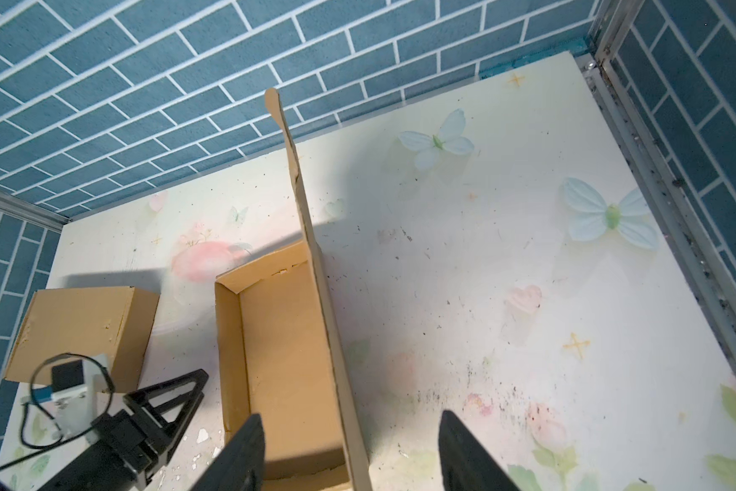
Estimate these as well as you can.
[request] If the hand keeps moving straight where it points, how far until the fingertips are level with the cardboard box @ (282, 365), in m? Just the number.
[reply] 0.251
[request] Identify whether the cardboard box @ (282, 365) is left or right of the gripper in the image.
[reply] left
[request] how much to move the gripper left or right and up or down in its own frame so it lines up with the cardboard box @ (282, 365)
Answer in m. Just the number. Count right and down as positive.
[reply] -0.091, 0.226
